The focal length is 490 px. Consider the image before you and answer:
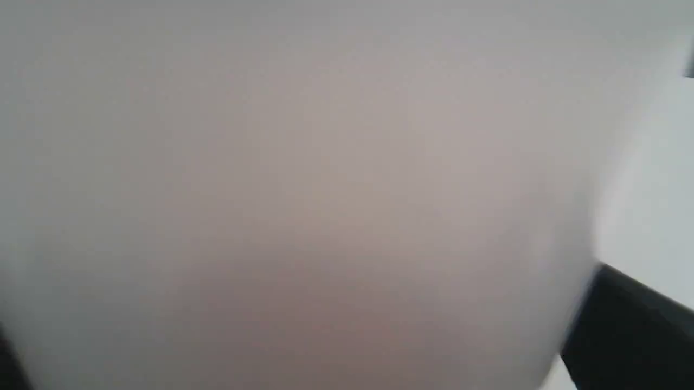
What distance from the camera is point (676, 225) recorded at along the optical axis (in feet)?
0.756

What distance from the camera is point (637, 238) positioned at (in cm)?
22.3

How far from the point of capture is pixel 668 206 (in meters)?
0.239
